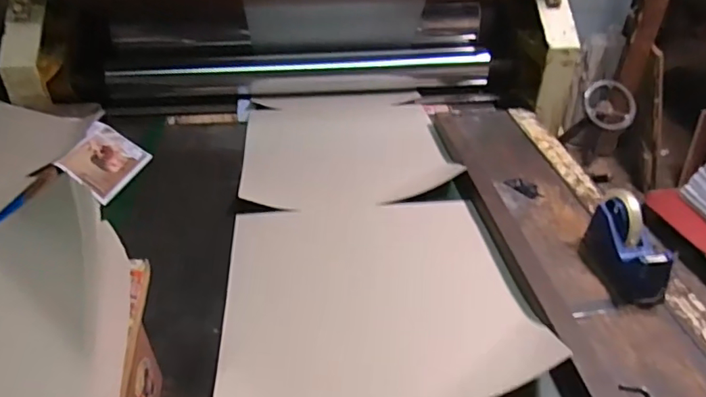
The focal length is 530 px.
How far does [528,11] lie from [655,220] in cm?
151.5

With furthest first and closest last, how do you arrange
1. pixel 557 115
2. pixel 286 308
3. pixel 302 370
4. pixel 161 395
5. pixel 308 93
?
pixel 308 93 > pixel 557 115 > pixel 286 308 > pixel 302 370 > pixel 161 395

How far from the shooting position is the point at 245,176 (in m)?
1.078

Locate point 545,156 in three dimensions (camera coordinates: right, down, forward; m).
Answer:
(0.430, -0.094, 1.180)

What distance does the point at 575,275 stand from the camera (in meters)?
0.841

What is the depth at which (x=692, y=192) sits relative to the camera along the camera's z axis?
2223 mm

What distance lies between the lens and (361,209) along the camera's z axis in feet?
3.348

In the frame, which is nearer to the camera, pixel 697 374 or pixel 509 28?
pixel 697 374

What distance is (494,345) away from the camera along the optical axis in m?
0.746

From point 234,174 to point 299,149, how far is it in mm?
174

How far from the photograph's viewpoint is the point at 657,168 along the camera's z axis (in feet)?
8.213

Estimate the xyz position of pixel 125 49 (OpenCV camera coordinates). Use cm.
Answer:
(-59.6, -39.1, 137.3)

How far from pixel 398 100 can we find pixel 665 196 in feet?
5.196

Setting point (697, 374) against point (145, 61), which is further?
point (145, 61)

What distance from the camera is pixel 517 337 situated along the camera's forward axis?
742 millimetres

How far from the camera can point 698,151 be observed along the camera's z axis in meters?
2.324

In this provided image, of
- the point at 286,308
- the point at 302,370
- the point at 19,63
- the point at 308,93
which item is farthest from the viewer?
the point at 308,93

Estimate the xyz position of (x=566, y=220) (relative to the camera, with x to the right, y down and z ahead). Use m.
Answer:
(0.396, 0.041, 0.980)

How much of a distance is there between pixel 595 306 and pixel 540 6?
0.823 meters

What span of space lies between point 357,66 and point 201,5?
46.1cm

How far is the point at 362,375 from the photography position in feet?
2.393

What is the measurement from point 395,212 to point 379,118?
39.7 cm

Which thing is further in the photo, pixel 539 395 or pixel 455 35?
pixel 455 35
